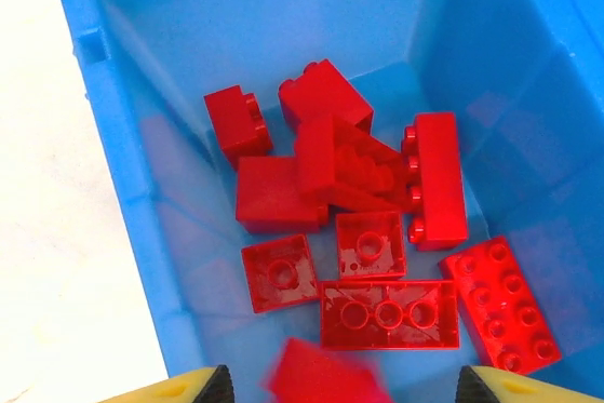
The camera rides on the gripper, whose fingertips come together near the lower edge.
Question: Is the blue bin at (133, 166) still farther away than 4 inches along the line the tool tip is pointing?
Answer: nope

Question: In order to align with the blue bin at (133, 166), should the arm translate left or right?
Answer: left

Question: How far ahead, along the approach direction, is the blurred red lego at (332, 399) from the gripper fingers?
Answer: 1.9 inches

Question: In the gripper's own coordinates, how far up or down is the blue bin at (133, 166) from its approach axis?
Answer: up by 1.4 inches

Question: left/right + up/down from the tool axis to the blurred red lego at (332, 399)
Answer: left by 0.2 inches, then down by 2.2 inches

